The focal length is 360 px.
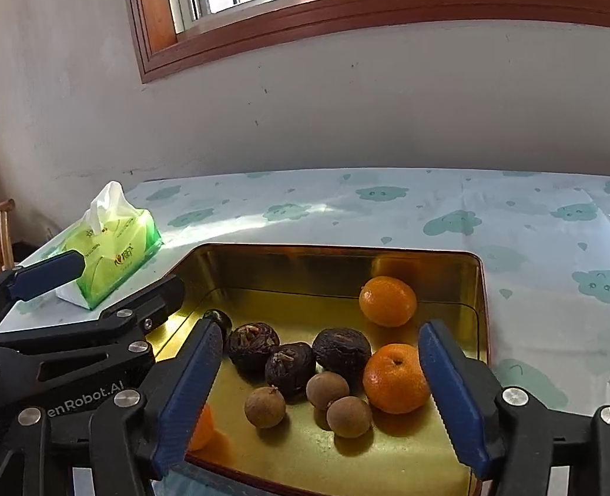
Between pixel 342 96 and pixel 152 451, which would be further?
pixel 342 96

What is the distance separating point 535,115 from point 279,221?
0.437 meters

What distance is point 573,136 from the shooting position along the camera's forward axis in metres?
0.446

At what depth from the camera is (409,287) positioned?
0.810 ft

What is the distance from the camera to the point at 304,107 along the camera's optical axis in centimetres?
65.3

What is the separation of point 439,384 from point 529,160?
22.11 inches

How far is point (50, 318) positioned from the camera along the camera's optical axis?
0.338 meters

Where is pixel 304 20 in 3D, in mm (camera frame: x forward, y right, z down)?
(552, -5, -402)

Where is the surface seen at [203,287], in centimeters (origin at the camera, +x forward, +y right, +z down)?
(32.0, -9.3, 3.6)

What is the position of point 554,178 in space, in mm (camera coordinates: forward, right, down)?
(399, 337, -90)

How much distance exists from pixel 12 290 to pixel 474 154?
62.7 centimetres

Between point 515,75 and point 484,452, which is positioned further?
point 515,75

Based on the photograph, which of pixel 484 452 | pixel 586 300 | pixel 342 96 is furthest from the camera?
pixel 342 96

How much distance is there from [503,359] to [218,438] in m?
0.187

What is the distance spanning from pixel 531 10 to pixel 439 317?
48.6 cm

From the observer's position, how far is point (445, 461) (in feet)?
0.514

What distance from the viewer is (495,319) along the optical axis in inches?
9.19

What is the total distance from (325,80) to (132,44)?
56.0 cm

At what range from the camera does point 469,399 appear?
7.5 cm

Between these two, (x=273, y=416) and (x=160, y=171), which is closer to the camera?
(x=273, y=416)

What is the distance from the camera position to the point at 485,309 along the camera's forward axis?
0.595 ft

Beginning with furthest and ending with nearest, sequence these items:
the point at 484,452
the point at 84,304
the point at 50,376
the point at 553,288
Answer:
1. the point at 84,304
2. the point at 553,288
3. the point at 50,376
4. the point at 484,452

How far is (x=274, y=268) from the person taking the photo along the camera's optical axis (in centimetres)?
29.9
